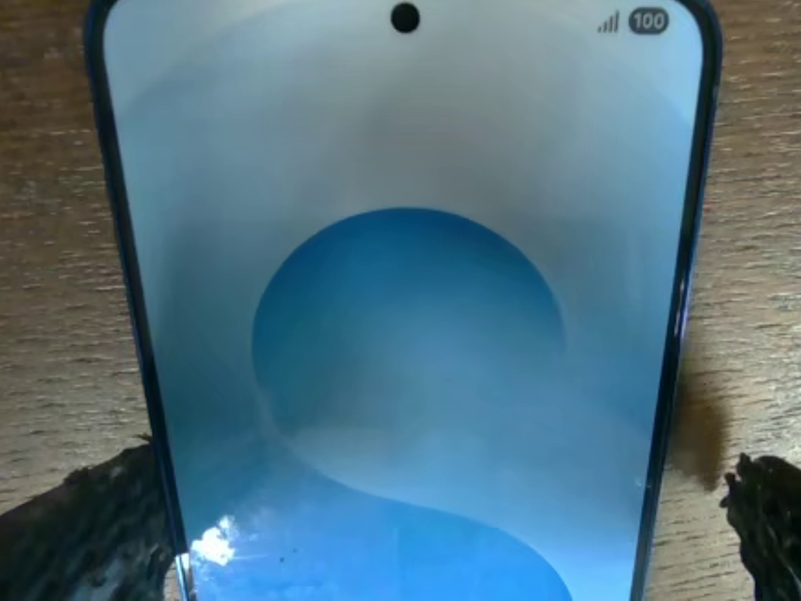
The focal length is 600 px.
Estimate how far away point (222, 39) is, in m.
0.070
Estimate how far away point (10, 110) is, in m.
0.081
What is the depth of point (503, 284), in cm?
8.1
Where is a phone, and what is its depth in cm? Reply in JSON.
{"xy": [405, 142], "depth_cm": 7.5}
